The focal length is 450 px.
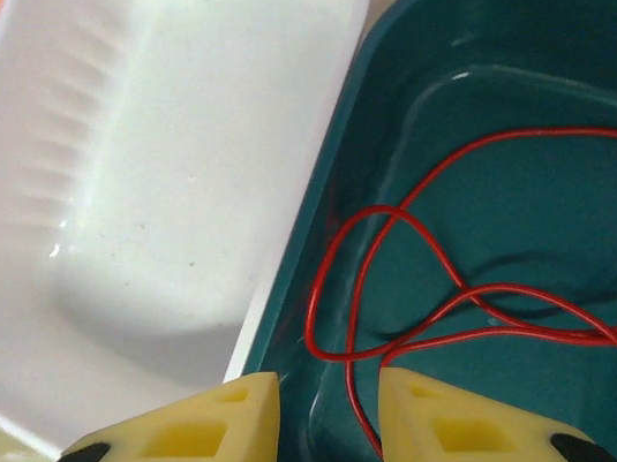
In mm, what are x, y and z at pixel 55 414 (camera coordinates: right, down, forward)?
(-109, 79, 198)

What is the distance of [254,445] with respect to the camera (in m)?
0.069

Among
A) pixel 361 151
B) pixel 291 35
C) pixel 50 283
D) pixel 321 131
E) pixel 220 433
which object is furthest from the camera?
pixel 50 283

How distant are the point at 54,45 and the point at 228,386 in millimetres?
216

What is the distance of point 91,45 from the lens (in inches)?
9.37

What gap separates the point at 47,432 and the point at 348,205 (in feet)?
0.512

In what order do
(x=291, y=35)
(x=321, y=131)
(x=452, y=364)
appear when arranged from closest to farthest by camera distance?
(x=321, y=131) → (x=452, y=364) → (x=291, y=35)

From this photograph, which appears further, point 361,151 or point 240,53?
point 240,53

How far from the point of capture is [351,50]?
15.5cm

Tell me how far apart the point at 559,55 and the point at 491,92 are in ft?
0.101

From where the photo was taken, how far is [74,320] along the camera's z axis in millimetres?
253

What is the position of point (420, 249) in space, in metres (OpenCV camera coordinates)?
(0.052, 0.008, 0.206)

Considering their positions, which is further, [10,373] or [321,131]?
[10,373]

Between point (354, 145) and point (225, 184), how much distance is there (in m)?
0.089

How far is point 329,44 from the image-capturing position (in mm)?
219

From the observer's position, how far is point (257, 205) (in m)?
0.230

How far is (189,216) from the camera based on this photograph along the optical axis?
0.789 ft

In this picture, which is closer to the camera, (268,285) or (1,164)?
(268,285)

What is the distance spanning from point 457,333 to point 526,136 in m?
0.093

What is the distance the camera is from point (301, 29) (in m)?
0.225

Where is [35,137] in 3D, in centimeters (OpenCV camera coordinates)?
(-14.0, -4.8, 23.0)

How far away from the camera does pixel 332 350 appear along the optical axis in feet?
0.704

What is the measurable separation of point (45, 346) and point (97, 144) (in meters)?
0.111
